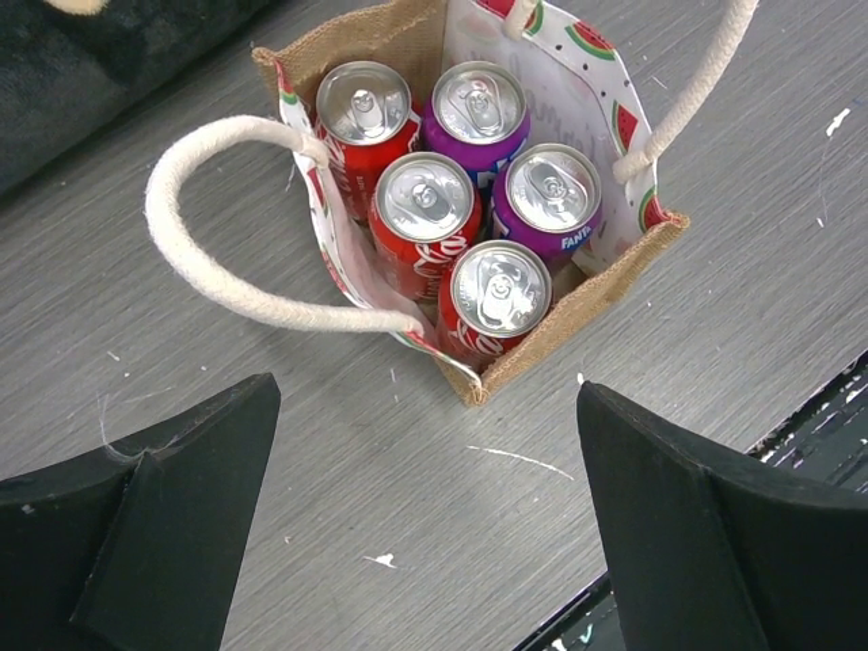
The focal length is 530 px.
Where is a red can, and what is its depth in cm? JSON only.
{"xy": [426, 206], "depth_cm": 28.8}
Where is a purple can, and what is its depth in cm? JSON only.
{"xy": [547, 209], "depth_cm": 28.9}
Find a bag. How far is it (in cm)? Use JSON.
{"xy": [583, 102], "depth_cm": 30.6}
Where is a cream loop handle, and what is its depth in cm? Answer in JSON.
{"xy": [200, 270], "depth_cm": 15.2}
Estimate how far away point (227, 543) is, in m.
0.114
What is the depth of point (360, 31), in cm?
27.9
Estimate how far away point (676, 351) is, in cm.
39.5
